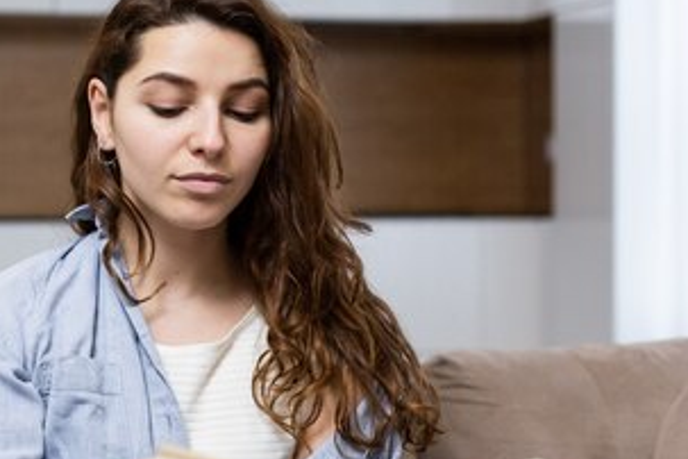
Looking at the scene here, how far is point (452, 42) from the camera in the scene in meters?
6.22

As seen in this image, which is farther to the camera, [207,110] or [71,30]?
[71,30]

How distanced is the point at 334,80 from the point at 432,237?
0.80m

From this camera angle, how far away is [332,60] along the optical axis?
6126mm

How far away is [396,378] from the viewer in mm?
1938

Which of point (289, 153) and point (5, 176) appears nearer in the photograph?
point (289, 153)

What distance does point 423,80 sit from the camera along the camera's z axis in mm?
6244

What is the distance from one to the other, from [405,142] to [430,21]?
540 mm

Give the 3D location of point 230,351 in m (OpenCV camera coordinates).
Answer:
(-0.12, 0.13, 1.94)

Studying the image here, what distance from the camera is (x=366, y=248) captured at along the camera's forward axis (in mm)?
5635

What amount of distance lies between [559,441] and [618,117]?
8.78ft

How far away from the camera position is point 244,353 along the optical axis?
6.36 ft

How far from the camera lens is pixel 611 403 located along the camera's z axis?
7.82ft

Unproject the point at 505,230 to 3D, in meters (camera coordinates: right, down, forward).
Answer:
(0.49, 0.00, 5.71)

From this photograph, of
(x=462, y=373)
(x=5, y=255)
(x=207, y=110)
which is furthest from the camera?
(x=5, y=255)

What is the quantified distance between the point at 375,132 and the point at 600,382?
3856 millimetres

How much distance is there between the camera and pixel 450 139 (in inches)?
247

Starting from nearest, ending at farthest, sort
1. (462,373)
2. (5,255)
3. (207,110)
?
(207,110) → (462,373) → (5,255)

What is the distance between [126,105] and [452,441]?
26.3 inches

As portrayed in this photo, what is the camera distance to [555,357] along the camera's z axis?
2430mm

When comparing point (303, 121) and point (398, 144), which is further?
point (398, 144)

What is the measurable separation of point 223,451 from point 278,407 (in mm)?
70

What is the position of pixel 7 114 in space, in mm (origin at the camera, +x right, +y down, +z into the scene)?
(-1067, -365, 5909)
